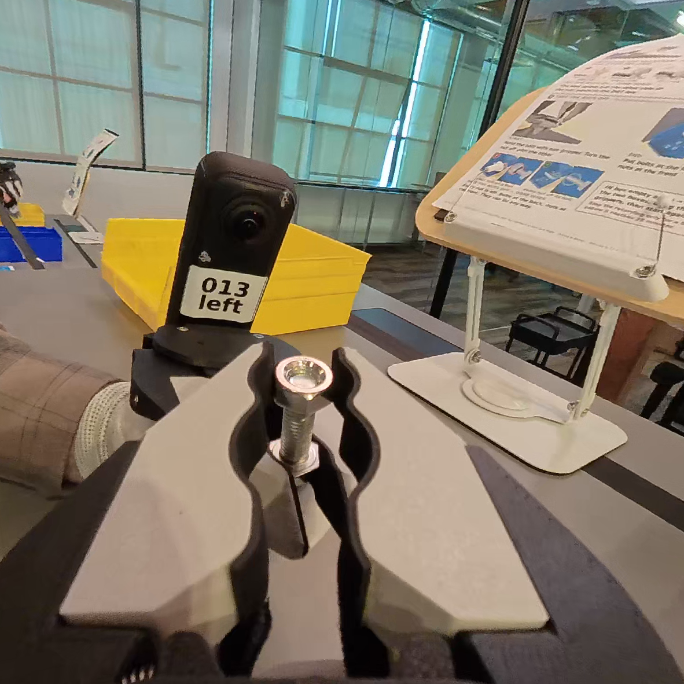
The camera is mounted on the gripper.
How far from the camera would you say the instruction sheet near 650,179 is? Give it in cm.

45.0 cm

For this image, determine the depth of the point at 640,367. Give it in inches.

102.4 in

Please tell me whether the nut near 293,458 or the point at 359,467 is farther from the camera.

the nut near 293,458

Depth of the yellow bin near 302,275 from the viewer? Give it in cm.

58.4 cm

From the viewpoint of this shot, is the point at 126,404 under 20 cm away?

no

